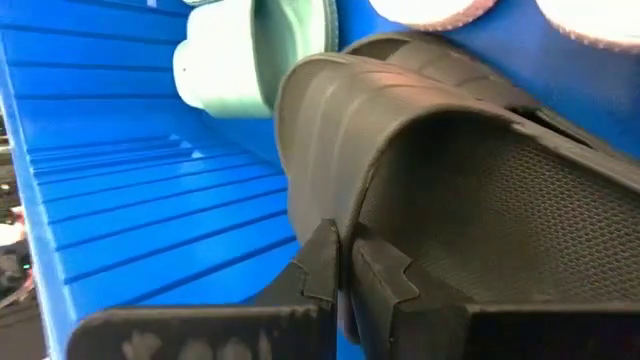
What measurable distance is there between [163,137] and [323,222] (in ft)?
1.029

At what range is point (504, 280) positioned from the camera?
12.7cm

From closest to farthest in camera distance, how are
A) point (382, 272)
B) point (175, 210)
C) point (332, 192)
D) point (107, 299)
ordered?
point (382, 272) < point (332, 192) < point (107, 299) < point (175, 210)

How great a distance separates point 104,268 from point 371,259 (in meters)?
0.163

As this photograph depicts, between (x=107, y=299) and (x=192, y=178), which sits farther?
(x=192, y=178)

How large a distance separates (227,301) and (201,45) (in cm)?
21.8

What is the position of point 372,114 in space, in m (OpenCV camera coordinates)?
(0.016, -0.019, 0.096)

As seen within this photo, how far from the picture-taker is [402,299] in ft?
0.198

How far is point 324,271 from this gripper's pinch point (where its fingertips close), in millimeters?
41

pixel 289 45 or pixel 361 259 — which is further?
pixel 289 45

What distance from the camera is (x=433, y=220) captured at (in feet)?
0.458

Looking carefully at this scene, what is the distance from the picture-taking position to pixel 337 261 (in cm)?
7.7

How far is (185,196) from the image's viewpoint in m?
0.250

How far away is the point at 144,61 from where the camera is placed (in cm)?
37.4

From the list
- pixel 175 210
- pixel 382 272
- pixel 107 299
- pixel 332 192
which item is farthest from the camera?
pixel 175 210

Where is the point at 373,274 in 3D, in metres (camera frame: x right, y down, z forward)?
(0.012, 0.022, 0.074)

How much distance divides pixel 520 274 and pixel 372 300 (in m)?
0.082

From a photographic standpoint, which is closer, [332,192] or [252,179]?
[332,192]

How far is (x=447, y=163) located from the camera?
13.6 cm

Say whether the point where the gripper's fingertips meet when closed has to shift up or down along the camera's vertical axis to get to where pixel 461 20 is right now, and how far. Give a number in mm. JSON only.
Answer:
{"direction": "up", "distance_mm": 98}

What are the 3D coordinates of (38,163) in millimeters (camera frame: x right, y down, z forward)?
(-231, -12, 265)

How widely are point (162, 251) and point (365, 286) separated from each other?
0.153m

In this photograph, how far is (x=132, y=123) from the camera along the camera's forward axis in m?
0.361

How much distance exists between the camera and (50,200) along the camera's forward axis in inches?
8.74

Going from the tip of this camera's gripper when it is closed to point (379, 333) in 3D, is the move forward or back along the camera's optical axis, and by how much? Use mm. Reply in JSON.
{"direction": "back", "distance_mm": 38}

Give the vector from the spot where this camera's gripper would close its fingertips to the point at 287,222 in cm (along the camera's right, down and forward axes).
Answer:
(-3.3, 1.3, 12.6)
